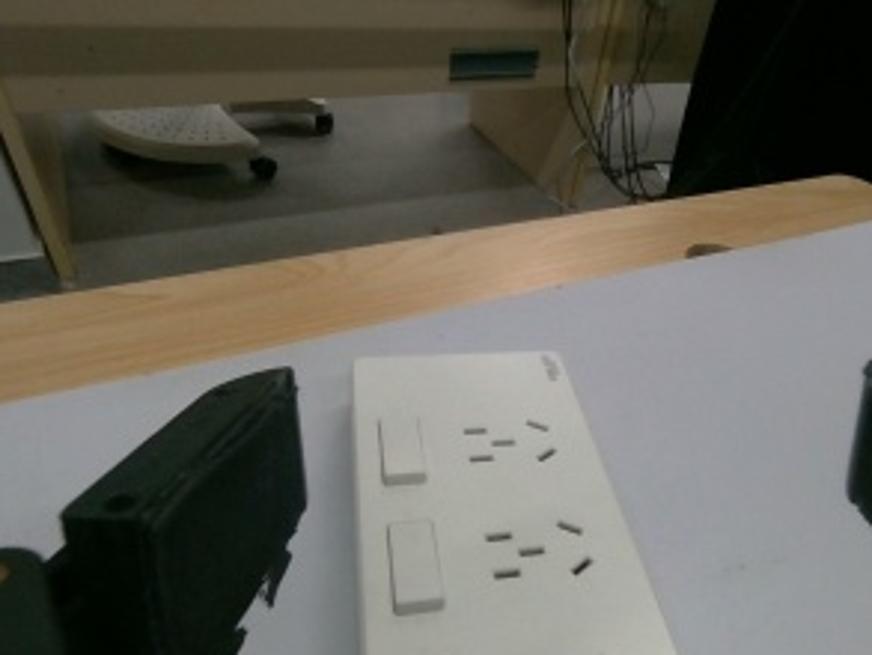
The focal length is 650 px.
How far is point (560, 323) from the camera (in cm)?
33.0
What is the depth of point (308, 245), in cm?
146.3
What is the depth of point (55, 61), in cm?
104.3
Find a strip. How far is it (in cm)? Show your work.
Location: (504, 549)
Edge pixels: (359, 541), (626, 532)
Size in the image = √((626 − 359)² + (541 − 532)²) = 267 px
Actual size ≈ 8.5 cm
Distance = focal length × actual size / size in the image = 650 × 8.5 / 267 = 20.7 cm
